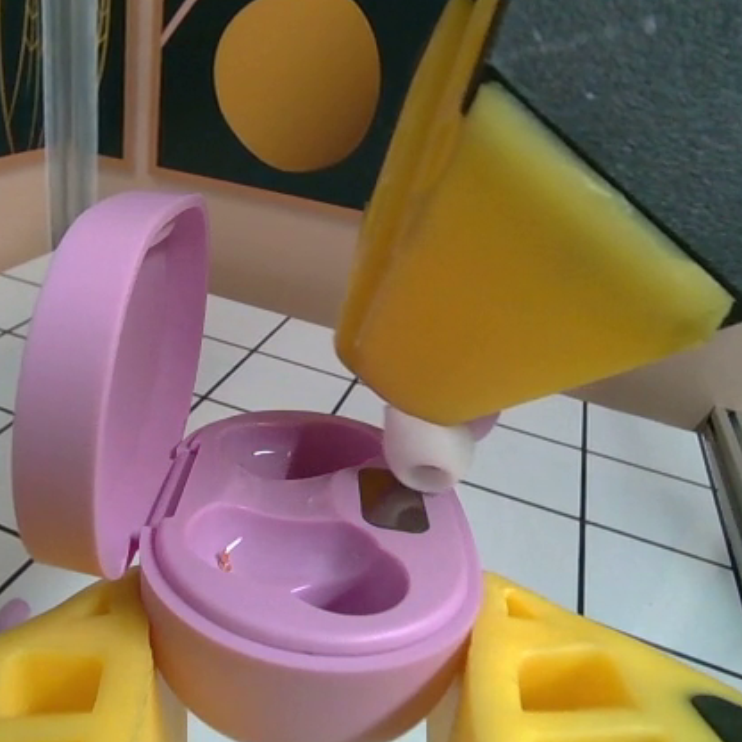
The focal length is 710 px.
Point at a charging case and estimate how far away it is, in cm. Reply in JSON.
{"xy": [313, 585], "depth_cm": 8.1}
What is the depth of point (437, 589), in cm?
7.3
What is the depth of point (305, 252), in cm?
77.4
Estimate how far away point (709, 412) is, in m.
0.69
